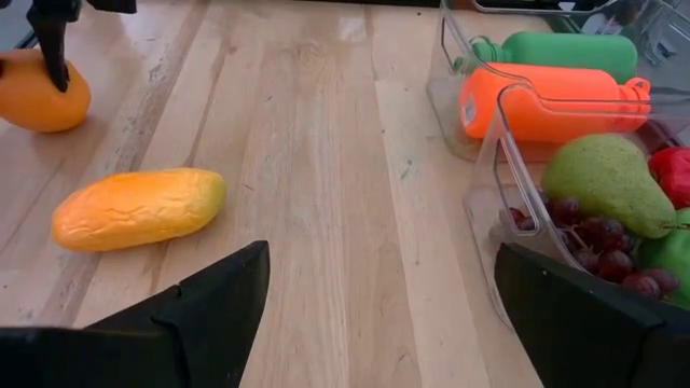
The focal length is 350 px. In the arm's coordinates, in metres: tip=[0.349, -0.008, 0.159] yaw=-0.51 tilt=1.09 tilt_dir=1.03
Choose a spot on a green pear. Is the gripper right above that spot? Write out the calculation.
Green pear: pixel (597, 171)
Where the gripper would land: (349, 386)
Gap right in the picture ≈ 0.184 m
Gap up in the picture ≈ 0.130 m
Picture right, in the arm's axes = (cos(yaw), sin(yaw)) = (cos(-0.51), sin(-0.51)) = (0.873, -0.488)
Picture up, in the arm's axes = (-sin(yaw), cos(yaw)) = (0.488, 0.873)
Move = gap right × picture right + gap up × picture up = 0.184 × (0.873, -0.488) + 0.130 × (0.488, 0.873) = (0.224, 0.024) m
Target = tip + move = (0.349, -0.008) + (0.224, 0.024) = (0.573, 0.016) m
Distance to move = √(0.224² + 0.024²) = 0.225 m
Lined up (within 0.02 m)? 0.225 ≥ 0.02, so no
